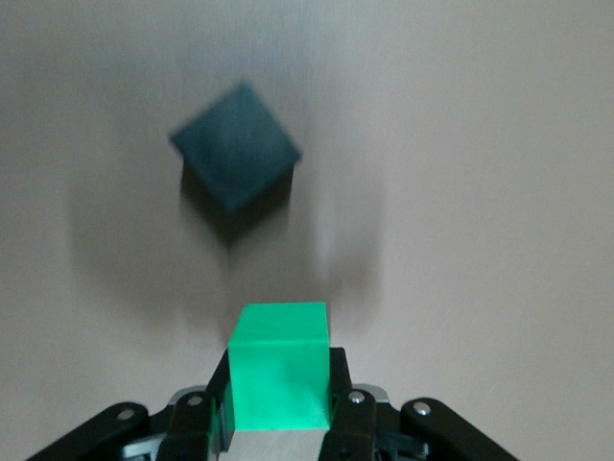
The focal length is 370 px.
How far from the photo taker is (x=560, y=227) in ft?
0.613

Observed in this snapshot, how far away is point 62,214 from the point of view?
0.505ft

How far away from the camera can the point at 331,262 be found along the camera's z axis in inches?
6.77

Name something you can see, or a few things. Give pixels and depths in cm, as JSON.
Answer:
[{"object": "green cube", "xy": [280, 366], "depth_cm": 12.5}]

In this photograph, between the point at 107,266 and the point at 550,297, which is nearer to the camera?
the point at 107,266

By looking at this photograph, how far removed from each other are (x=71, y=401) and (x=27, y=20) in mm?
160

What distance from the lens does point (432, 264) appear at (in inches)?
7.04

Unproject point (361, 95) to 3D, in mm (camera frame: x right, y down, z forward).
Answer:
(23, -62, 168)

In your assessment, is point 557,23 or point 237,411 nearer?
point 237,411

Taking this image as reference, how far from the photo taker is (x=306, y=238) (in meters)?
0.170

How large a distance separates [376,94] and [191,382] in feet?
0.511

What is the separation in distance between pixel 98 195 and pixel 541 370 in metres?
0.230

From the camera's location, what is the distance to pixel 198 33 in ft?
0.513

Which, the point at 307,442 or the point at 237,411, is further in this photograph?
the point at 307,442

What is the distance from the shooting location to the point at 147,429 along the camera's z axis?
109 millimetres

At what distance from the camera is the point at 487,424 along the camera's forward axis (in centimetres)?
18.9

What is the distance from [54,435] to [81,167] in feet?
0.384

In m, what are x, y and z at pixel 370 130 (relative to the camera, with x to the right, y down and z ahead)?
(0.028, -0.047, 0.170)
